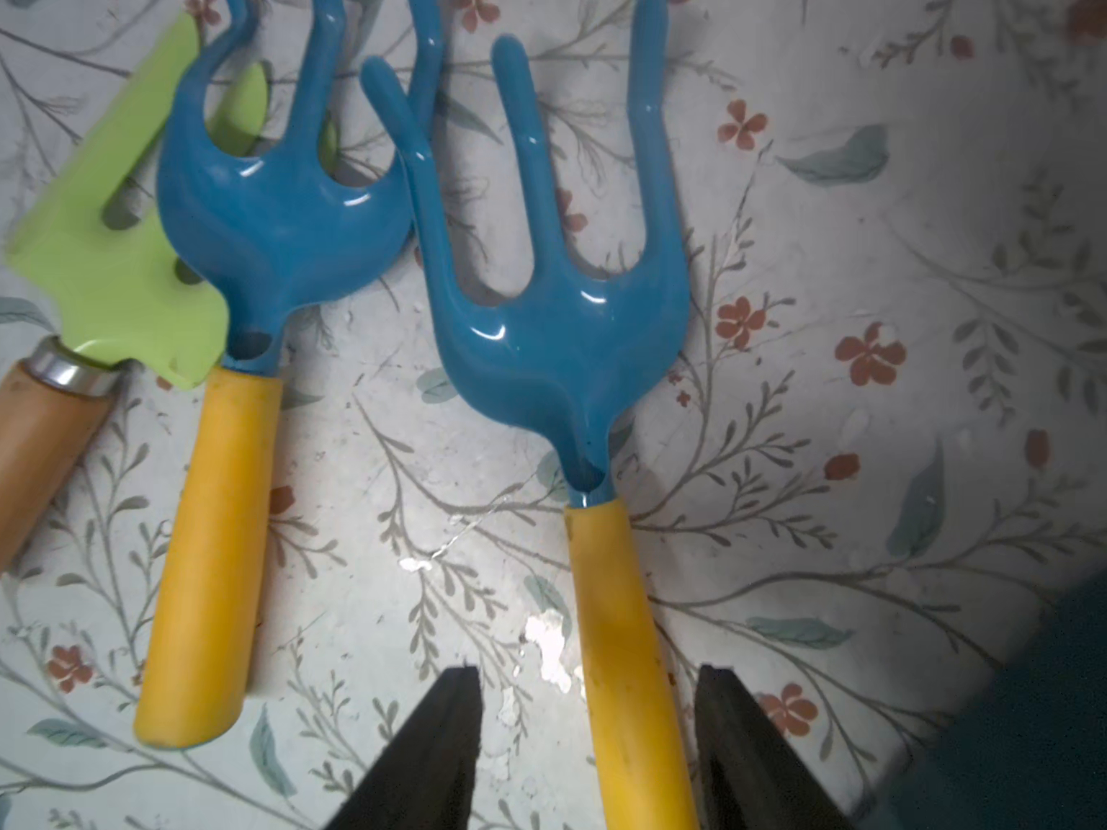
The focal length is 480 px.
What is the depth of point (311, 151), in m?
0.138
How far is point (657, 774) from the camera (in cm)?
12.1
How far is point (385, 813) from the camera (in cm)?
6.0
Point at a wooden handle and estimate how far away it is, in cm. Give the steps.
Pixel: (214, 565)
Edges: (182, 747), (250, 375)
Span in the image = √((250 - 182)² + (747 - 375)²) = 378 px
Real span ≈ 10.0 cm
Distance = focal length · real span / span in the image = 480 · 10.0 / 378 = 12.7 cm
